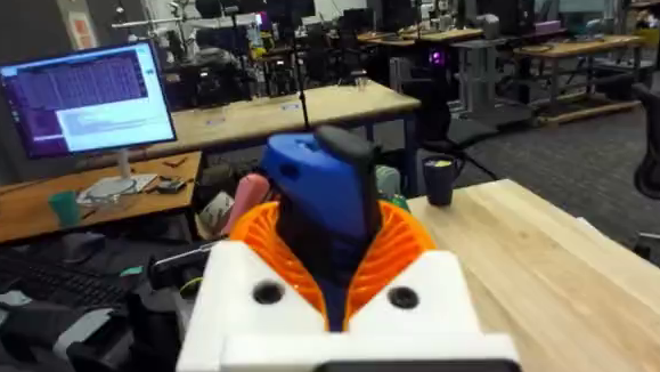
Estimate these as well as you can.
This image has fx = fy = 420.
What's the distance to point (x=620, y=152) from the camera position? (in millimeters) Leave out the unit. 3011
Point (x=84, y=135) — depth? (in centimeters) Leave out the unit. 154.3
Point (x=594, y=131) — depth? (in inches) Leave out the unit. 136.0
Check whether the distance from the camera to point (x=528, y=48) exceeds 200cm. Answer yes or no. Yes.
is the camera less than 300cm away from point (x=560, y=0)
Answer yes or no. No.
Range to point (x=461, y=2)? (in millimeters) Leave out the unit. 4464
